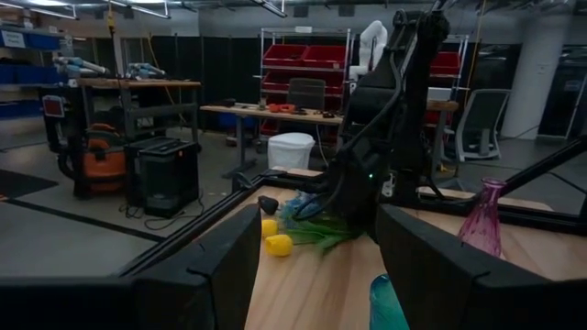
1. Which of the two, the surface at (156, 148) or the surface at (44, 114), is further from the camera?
the surface at (44, 114)
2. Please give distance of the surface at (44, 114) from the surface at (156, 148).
approx. 202 centimetres
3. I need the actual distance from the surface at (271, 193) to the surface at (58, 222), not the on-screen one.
approx. 220 centimetres
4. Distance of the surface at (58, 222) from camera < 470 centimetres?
yes
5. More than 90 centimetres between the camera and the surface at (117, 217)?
yes
